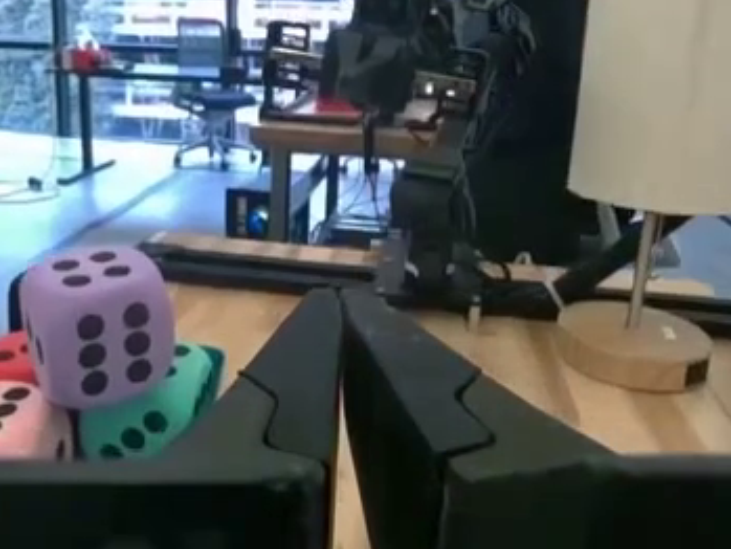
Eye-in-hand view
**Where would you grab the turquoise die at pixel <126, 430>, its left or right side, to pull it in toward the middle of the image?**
Right.

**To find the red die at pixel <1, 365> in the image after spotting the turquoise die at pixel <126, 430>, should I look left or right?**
Left.

